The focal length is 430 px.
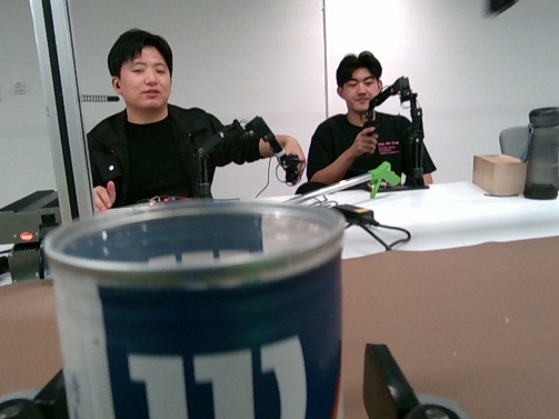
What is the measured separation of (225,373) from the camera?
0.092 metres

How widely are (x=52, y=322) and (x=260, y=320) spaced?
1.690ft

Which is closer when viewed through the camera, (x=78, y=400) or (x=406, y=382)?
(x=78, y=400)

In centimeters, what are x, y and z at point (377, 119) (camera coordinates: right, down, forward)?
(41.3, -38.2, 183.8)

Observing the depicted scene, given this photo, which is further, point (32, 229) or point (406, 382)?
point (32, 229)

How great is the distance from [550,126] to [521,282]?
0.715m

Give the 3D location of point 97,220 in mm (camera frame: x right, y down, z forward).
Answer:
(-59, 4, 138)

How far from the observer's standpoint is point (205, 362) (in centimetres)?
9.0

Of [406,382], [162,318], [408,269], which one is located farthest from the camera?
[408,269]

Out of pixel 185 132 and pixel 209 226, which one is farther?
pixel 185 132

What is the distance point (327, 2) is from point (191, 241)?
3.574m

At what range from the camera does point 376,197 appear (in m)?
1.278

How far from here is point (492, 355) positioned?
42.7 centimetres

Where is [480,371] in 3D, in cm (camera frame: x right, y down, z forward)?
(18.5, 15.0, 40.1)

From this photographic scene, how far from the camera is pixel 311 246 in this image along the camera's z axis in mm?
108

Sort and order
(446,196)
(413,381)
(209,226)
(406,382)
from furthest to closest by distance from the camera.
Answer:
(446,196), (413,381), (209,226), (406,382)

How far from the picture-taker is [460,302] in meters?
0.545

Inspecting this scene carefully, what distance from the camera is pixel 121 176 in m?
1.396

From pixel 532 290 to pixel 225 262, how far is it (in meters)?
0.599

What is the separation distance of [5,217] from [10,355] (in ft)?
1.004

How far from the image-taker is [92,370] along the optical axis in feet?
0.304

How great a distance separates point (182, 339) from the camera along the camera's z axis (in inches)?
3.51

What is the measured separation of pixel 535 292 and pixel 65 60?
676 mm
